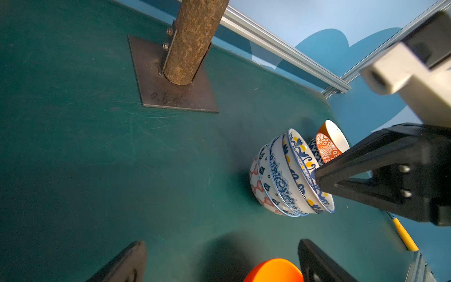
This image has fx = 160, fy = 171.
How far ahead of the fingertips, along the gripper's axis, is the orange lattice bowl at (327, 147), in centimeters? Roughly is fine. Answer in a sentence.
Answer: The fingertips would come level with the orange lattice bowl at (327, 147) after a forward move of 32 cm.
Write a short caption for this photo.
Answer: Robot gripper beside patterned bowls on a green table
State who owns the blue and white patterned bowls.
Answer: The photo doesn't show who owns the bowls, so I can't tell.
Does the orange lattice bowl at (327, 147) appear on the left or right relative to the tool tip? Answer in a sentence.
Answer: To bring the tool in line with the orange lattice bowl at (327, 147), nudge it right.
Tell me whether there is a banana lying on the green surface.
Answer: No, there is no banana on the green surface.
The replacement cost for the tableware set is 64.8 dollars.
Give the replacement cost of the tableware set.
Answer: The replacement cost of the tableware set is 64.8 dollars.
